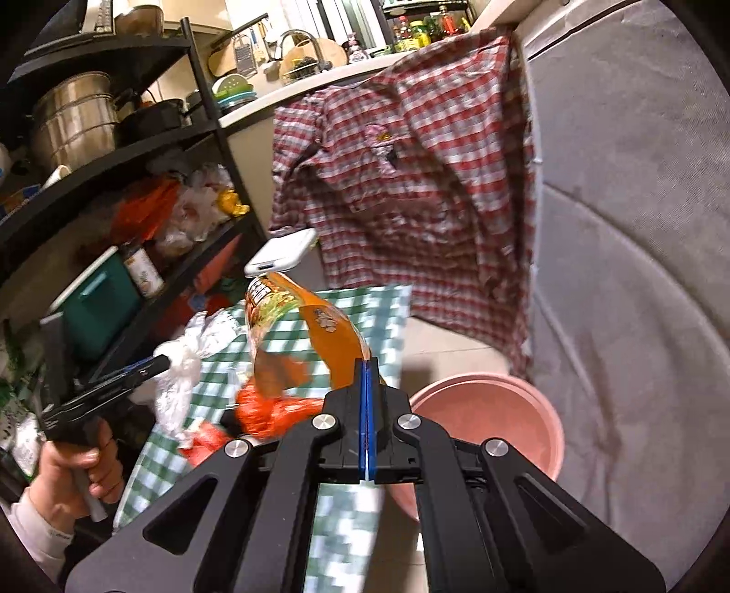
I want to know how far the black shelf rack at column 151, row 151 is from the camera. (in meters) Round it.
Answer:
Estimated at 0.49 m.
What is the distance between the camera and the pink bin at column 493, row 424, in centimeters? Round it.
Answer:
About 44 cm.
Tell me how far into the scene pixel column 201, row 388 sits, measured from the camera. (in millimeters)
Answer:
Around 483 mm.
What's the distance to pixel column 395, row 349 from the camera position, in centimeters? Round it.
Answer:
Roughly 46 cm from the viewpoint.
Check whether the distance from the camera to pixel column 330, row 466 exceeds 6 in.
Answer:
no
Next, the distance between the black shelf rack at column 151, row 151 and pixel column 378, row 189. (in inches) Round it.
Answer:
About 26 in.
